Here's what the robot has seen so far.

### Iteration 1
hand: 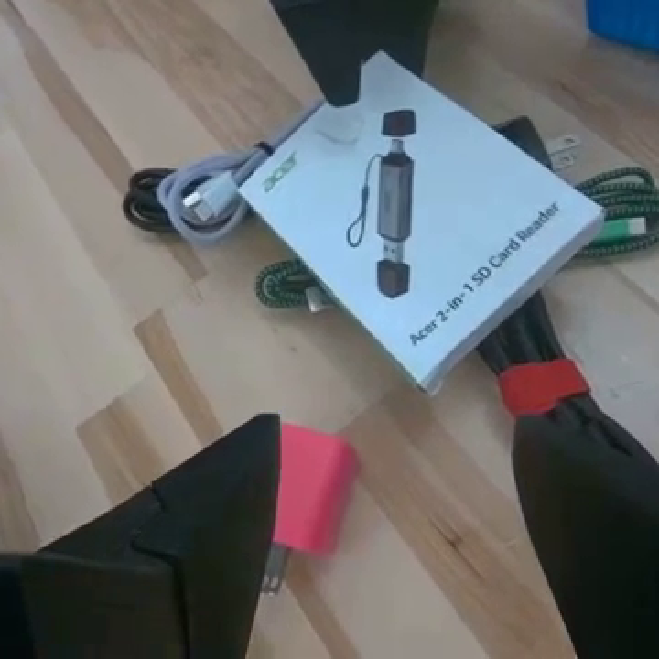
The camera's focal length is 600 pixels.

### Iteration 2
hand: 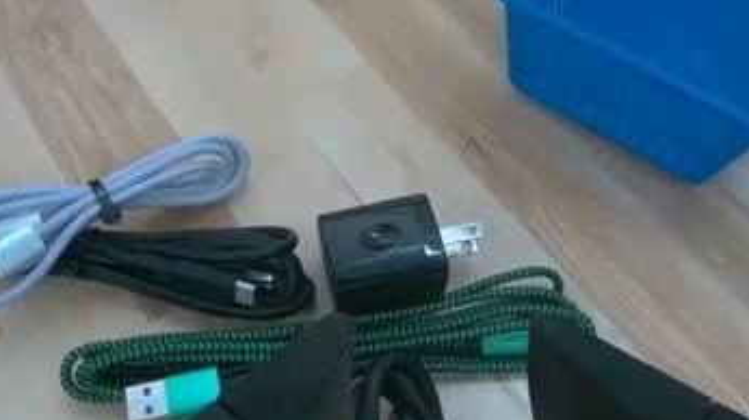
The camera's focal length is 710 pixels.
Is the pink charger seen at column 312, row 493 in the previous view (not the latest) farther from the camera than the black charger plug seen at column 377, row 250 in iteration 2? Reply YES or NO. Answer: NO
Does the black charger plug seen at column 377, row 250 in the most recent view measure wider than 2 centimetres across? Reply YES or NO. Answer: YES
